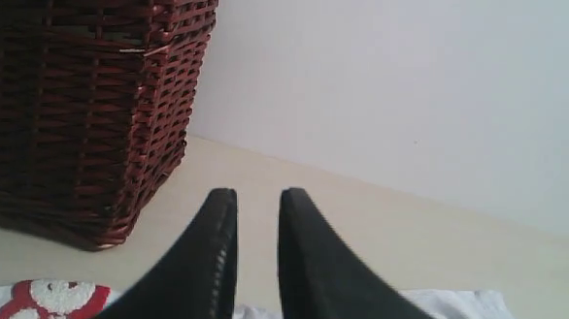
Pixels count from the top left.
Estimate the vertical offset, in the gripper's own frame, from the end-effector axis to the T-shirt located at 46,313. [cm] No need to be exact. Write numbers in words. Down: nineteen centimetres
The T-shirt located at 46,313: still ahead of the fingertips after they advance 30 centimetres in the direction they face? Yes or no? No
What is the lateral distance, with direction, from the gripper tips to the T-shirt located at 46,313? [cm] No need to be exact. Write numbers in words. Left: fourteen centimetres
